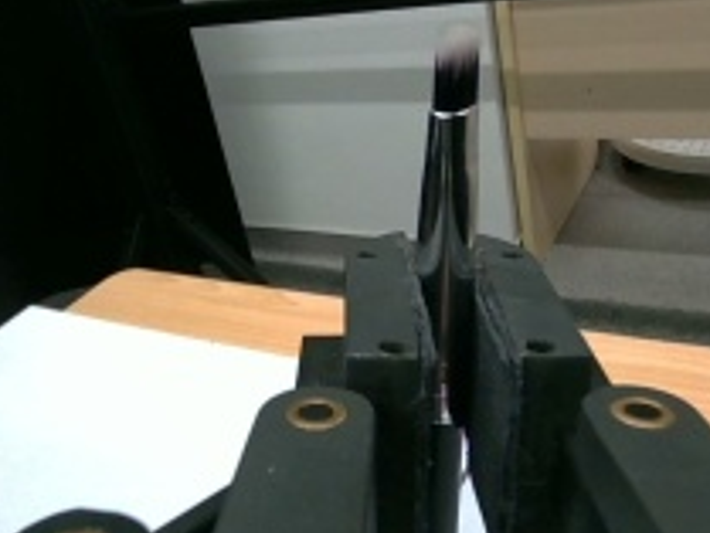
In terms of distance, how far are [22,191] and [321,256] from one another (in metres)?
0.696

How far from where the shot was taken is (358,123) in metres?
1.616

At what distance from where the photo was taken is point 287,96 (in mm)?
1666

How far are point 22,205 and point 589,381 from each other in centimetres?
158.5

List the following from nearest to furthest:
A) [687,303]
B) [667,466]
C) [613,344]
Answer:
[667,466], [613,344], [687,303]

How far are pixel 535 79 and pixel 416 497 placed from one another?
1.413 meters

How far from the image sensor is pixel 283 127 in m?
1.717

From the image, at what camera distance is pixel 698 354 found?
43.1cm

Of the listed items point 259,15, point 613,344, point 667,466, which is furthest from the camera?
point 259,15

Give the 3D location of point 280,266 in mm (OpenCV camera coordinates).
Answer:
(-184, -1, 1839)

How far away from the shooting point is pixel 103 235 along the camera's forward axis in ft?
5.478

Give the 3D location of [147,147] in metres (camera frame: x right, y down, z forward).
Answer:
(-0.439, -0.253, 1.566)

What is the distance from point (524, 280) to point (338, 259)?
171.7 cm

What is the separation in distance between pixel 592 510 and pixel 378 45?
1501mm

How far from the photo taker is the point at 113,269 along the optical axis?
1.713 meters

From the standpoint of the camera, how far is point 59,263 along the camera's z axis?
1591 mm

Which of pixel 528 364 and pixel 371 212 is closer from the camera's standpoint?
pixel 528 364

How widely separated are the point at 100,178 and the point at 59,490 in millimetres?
1323

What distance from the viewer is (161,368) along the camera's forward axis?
1.666 feet

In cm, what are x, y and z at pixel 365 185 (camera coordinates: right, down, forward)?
(2.4, -18.7, 169.0)

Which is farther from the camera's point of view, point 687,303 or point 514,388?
point 687,303

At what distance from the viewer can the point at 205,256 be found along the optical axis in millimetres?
1679

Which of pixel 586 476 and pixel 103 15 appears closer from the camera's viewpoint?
pixel 586 476
